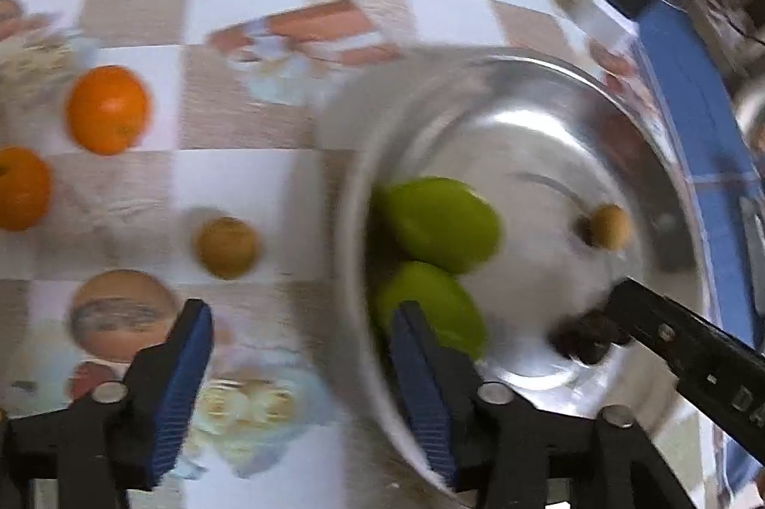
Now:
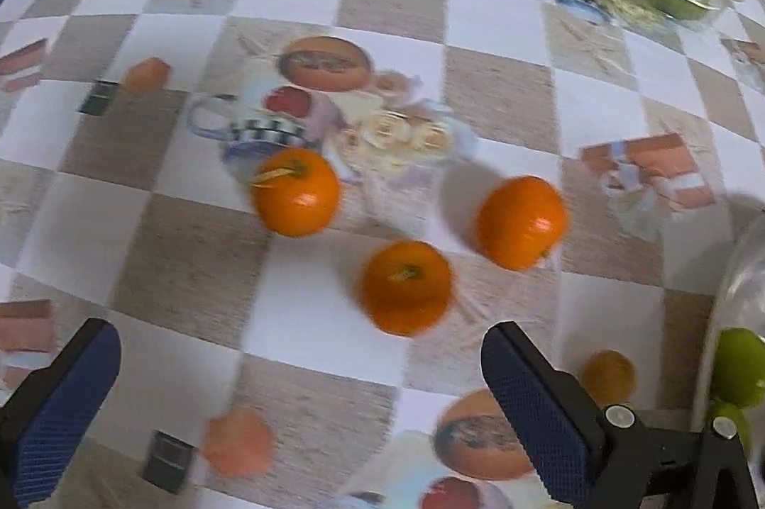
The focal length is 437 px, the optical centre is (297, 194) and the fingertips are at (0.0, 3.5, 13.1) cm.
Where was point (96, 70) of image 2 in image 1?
out of view
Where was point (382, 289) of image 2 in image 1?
out of view
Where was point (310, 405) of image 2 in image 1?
out of view
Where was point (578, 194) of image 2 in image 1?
[202, 75]
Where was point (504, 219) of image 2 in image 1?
[73, 109]
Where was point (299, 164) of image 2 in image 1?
out of view
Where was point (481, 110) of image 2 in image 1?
[111, 24]
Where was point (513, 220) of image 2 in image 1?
[82, 108]
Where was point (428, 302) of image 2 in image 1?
[19, 197]
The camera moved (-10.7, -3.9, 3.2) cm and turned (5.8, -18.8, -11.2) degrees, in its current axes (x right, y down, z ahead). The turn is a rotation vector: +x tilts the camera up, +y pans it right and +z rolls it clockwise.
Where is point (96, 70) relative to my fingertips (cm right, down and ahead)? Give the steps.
In image 1: out of view, so can't triangulate
Depth by eye ≈ 25.0 cm
Right of the camera ≈ -12.8 cm
Down from the camera ≈ -7.9 cm
Offset = (right, down, depth) − fingertips = (-12.8, -7.9, 25.0) − (0.0, 3.5, 13.1) = (-12.8, -11.4, 11.9) cm
Is that point where the fingertips would close? no
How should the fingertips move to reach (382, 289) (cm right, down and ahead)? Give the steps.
In image 1: out of view, so can't triangulate
Depth by eye ≈ 15.1 cm
Right of the camera = (x − centre x) × depth / focal length = (382 − 297) × 15.1 / 437 = 2.9 cm
Down from the camera = (y − centre y) × depth / focal length = (289 − 194) × 15.1 / 437 = 3.3 cm
Offset = (right, down, depth) − fingertips = (2.9, 3.3, 15.1) − (0.0, 3.5, 13.1) = (2.9, -0.2, 2.0) cm
Is that point where the fingertips would close? no
